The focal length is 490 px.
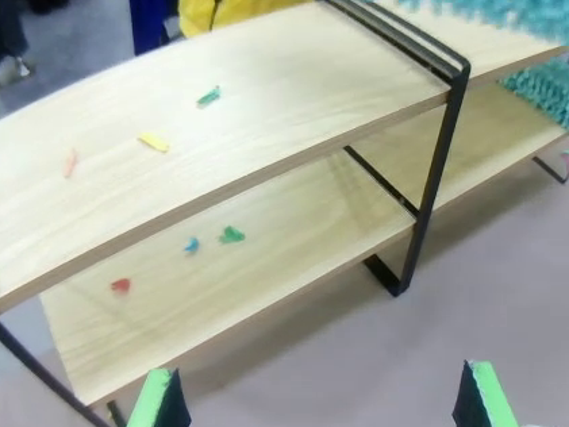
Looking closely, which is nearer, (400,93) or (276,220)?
(400,93)

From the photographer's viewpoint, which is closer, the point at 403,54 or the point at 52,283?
the point at 52,283

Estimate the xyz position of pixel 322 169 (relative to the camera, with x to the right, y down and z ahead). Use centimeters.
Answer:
(4.5, -5.3, 59.0)

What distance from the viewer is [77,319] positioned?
0.466m

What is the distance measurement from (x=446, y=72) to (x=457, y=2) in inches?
4.60

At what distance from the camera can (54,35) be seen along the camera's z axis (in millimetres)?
2869

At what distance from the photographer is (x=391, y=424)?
53.6cm

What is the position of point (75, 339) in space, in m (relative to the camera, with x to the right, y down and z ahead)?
(-0.212, 0.123, 0.451)

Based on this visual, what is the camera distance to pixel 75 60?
2.638m

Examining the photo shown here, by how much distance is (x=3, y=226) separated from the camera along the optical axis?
31.2 centimetres

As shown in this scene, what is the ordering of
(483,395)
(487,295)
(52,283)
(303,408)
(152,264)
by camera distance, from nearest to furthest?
(483,395) → (52,283) → (152,264) → (303,408) → (487,295)

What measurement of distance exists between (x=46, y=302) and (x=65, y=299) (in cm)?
2.4

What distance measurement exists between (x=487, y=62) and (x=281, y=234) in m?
0.276

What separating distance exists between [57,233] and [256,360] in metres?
0.358

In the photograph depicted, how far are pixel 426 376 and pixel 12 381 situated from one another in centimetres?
56.1

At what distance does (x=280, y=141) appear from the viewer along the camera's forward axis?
354 millimetres

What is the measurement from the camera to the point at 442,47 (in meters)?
0.398

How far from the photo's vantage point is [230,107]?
381 mm

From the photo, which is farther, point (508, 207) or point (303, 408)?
point (508, 207)

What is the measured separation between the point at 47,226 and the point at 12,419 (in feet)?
1.334

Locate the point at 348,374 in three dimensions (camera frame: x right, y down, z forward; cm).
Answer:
(7.8, 20.0, 58.1)

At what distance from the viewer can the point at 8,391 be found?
1.875ft

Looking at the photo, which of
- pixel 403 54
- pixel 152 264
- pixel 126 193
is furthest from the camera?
pixel 152 264
